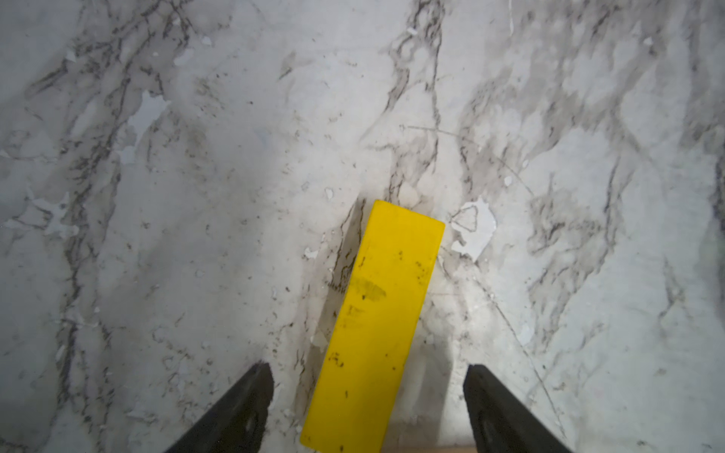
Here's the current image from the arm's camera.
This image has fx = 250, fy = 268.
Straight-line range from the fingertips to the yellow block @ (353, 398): 9mm.
